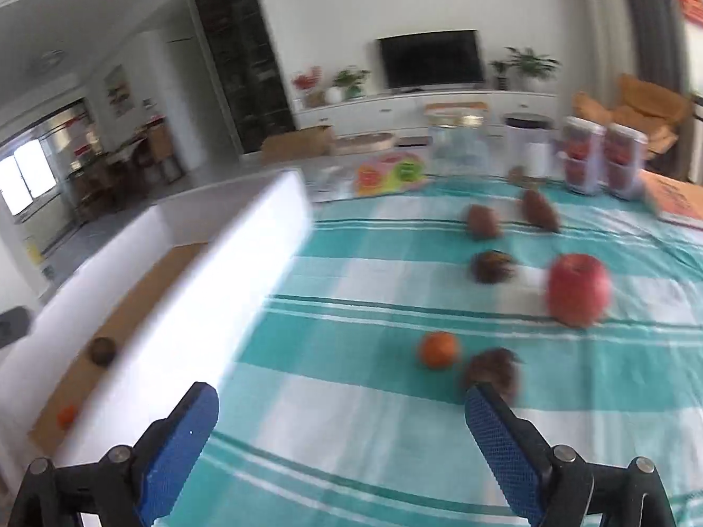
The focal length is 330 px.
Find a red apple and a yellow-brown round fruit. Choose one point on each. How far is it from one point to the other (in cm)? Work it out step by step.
Red apple: at (579, 281), depth ≈ 20.1 cm
Yellow-brown round fruit: at (439, 347), depth ≈ 21.7 cm
Offset in the image plane ≈ 12.5 cm
Depth offset = 21.7 - 20.1 = 1.6 cm
Total distance = √(offset in the image plane² + depth offset²) = √(12.5² + 1.6²) = 12.6 cm
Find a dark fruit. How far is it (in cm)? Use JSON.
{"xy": [491, 266], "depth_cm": 27.0}
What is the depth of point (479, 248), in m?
0.32
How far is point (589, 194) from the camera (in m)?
0.36
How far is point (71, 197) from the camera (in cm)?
353.9
